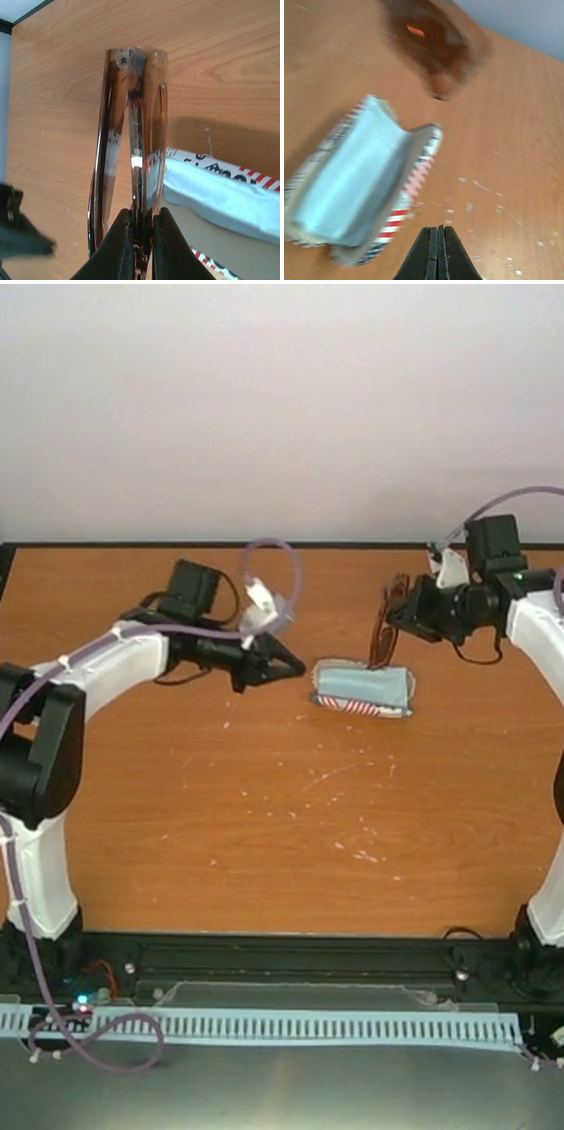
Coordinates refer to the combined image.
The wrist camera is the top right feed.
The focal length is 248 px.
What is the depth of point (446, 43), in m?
0.14
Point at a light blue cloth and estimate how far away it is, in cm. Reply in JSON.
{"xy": [352, 180], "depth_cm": 22.7}
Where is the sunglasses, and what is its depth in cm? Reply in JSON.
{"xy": [432, 42], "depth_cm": 14.3}
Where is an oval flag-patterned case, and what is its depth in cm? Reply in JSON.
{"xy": [413, 174], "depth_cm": 21.4}
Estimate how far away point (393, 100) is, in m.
0.33
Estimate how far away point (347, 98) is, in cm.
31.1
